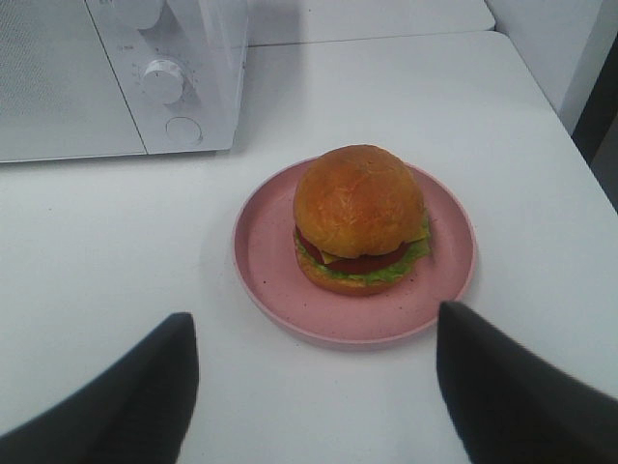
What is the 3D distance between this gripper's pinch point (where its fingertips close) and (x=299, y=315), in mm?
257

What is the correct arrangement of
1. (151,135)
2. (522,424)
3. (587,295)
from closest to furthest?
(522,424), (587,295), (151,135)

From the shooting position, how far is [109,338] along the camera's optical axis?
15.27 inches

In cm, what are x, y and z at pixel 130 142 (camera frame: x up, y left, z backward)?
(7.5, 18.4, -50.0)

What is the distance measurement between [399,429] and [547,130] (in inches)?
14.83

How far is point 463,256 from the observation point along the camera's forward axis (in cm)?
39.1

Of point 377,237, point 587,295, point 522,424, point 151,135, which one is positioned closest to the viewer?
point 522,424

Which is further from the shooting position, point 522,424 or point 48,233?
point 48,233

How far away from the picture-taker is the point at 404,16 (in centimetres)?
71.8

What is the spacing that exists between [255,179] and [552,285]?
29.4cm

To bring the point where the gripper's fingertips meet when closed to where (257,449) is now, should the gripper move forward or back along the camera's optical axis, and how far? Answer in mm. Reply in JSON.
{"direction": "forward", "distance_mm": 211}

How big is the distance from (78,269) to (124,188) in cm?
9.9

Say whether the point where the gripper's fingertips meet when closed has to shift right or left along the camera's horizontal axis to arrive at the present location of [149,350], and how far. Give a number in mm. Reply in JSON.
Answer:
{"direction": "left", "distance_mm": 30}

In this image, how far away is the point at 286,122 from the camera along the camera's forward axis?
0.566 m

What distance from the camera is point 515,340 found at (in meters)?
0.379

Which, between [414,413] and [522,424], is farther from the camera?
[414,413]

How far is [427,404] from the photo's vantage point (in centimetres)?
34.8

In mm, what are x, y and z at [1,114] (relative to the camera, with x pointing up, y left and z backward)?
(97, 298, -473)

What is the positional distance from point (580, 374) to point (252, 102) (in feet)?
1.434

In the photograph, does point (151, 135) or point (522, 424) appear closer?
point (522, 424)

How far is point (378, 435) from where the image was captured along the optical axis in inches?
13.20

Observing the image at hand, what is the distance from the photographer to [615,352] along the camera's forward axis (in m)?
0.370

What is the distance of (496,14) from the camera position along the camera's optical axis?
695mm

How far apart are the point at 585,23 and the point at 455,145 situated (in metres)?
0.164

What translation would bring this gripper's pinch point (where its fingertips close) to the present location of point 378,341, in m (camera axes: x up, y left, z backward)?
(-0.059, -0.049, -0.226)

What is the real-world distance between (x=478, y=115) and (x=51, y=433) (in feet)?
1.866

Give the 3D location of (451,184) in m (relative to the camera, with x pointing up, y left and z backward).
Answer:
(0.032, -0.145, -0.493)
